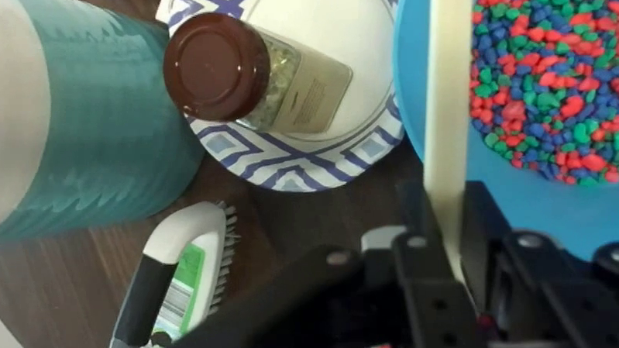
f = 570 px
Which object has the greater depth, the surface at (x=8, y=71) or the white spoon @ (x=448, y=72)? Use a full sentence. Measured from the camera, the farther of the surface at (x=8, y=71) and the white spoon @ (x=448, y=72) is the surface at (x=8, y=71).
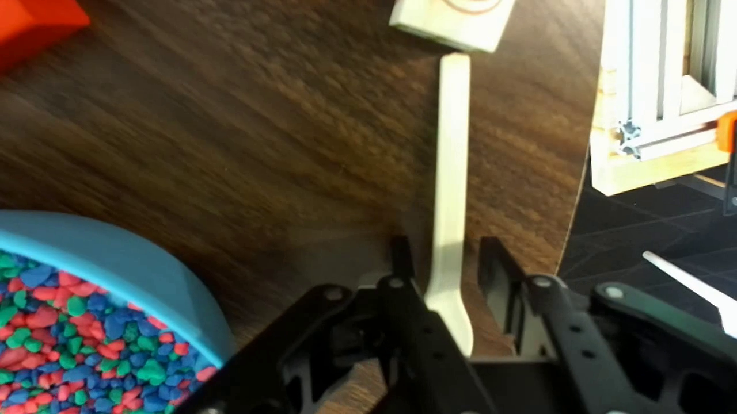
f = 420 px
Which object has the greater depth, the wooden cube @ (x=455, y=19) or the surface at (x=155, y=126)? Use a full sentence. Measured from the camera, the farther of the wooden cube @ (x=455, y=19) and the surface at (x=155, y=126) is the surface at (x=155, y=126).
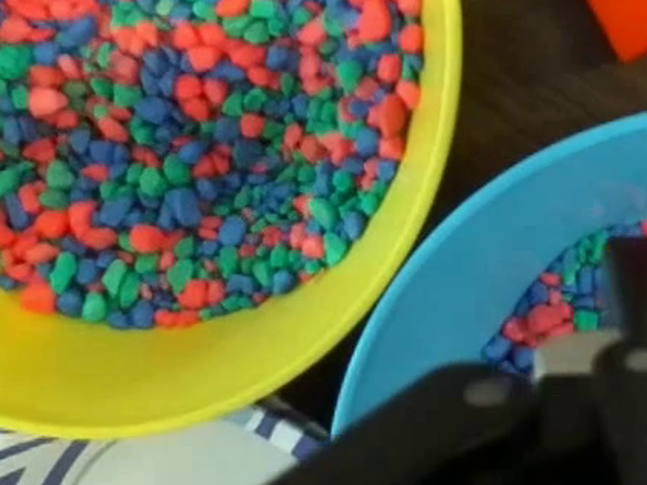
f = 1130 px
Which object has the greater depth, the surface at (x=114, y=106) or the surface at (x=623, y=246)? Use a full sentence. Measured from the camera, the farther of the surface at (x=114, y=106) and the surface at (x=623, y=246) is the surface at (x=114, y=106).
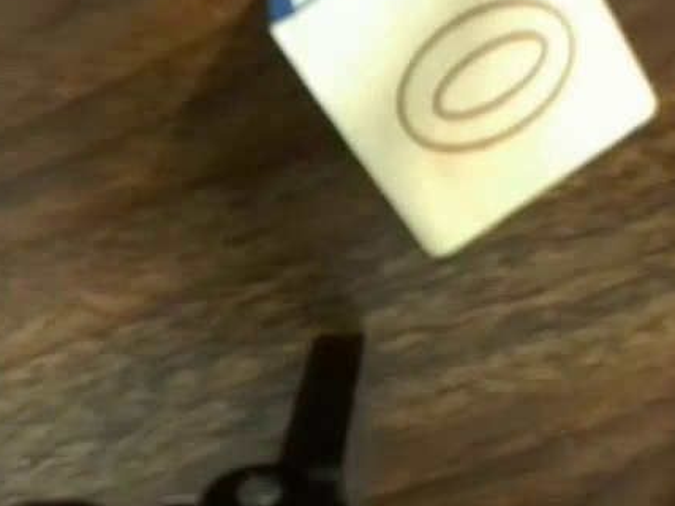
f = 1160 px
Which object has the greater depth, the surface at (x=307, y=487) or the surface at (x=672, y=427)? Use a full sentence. Measured from the camera, the farther of the surface at (x=307, y=487) and the surface at (x=672, y=427) is the surface at (x=672, y=427).
